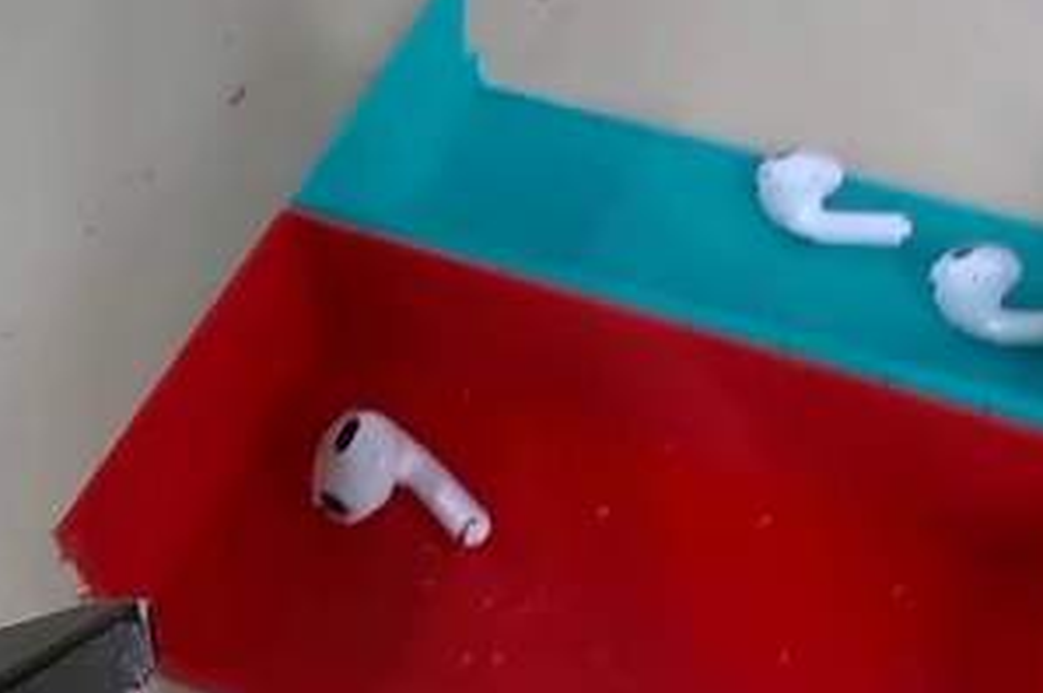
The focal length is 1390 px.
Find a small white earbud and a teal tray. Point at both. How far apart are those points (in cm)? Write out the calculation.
Small white earbud: at (803, 180), depth ≈ 27.6 cm
Teal tray: at (638, 215), depth ≈ 27.7 cm
Offset in the image plane ≈ 3.3 cm
Depth offset = 27.7 − 27.6 = 0.1 cm
Total distance = √(offset in the image plane² + depth offset²) = √(3.3² + 0.1²) = 3.3 cm
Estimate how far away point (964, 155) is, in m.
0.293
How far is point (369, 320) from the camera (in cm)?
24.9
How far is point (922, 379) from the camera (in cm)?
25.1
